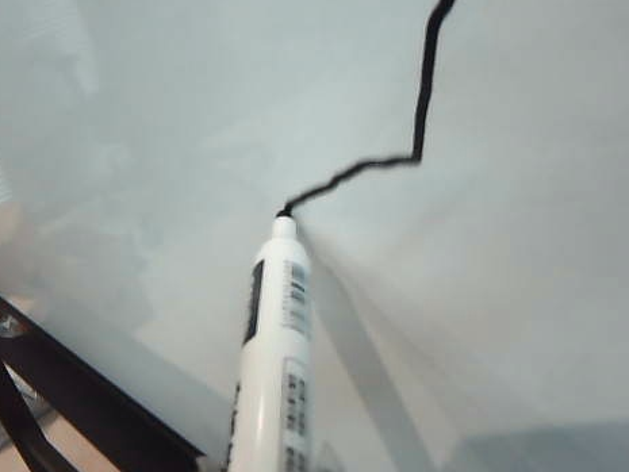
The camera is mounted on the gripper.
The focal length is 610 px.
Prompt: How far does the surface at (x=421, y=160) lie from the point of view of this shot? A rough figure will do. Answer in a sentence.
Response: Looking through the camera, the surface at (x=421, y=160) is about 0.14 metres away.

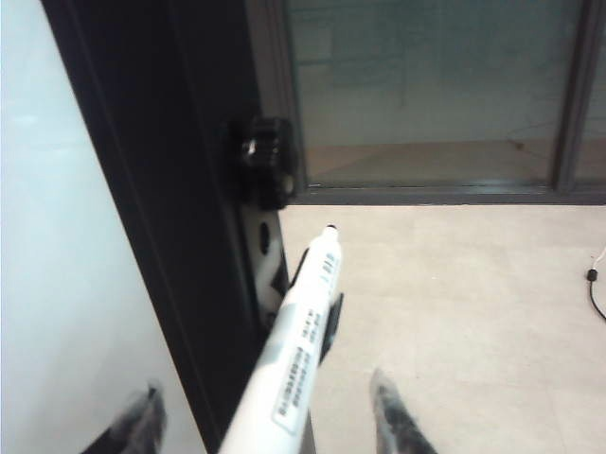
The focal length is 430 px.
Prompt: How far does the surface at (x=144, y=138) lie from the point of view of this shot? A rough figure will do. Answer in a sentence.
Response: Looking through the camera, the surface at (x=144, y=138) is about 0.09 metres away.

